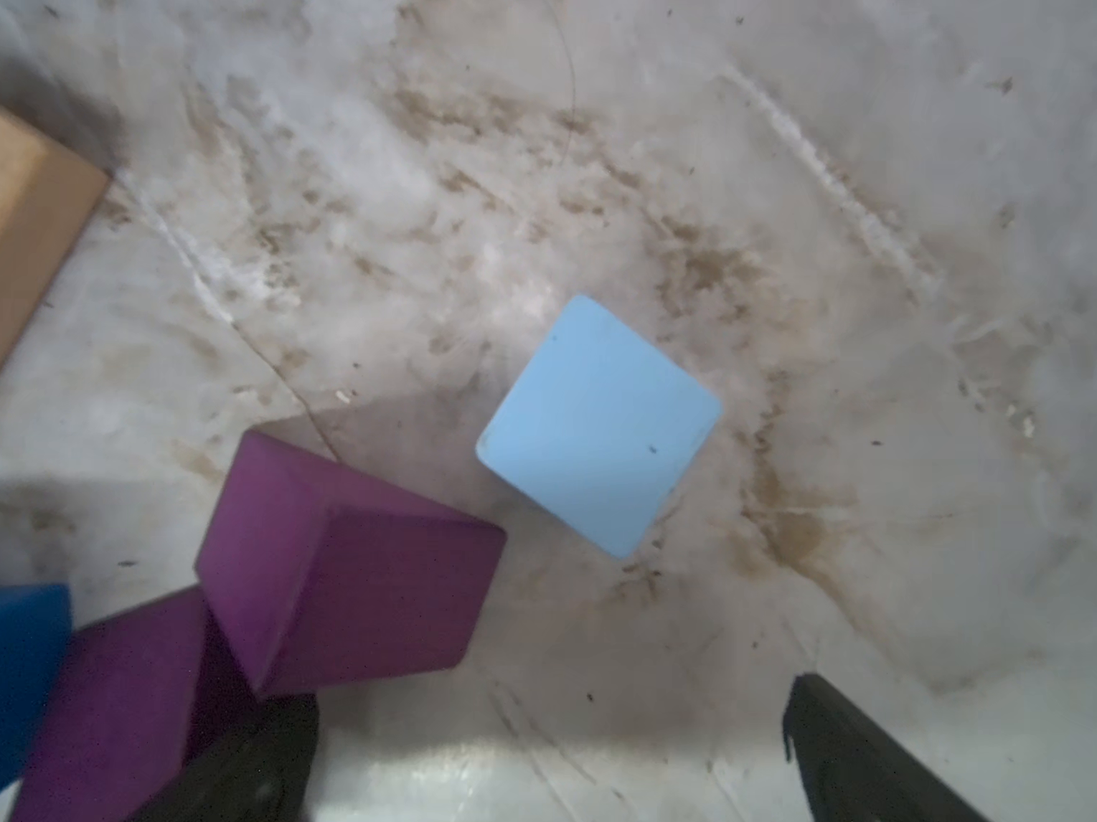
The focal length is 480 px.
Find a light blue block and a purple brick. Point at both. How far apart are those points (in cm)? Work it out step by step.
Light blue block: pixel (600, 425), depth ≈ 7.7 cm
Purple brick: pixel (342, 569), depth ≈ 8.1 cm
Offset across the image ≈ 4.8 cm
Depth offset = 8.1 − 7.7 = 0.4 cm
Distance = √(offset across the image² + depth offset²) = √(4.8² + 0.4²) = 4.8 cm
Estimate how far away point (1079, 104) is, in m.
0.12
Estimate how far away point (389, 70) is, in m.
0.10
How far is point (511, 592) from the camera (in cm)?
10.5
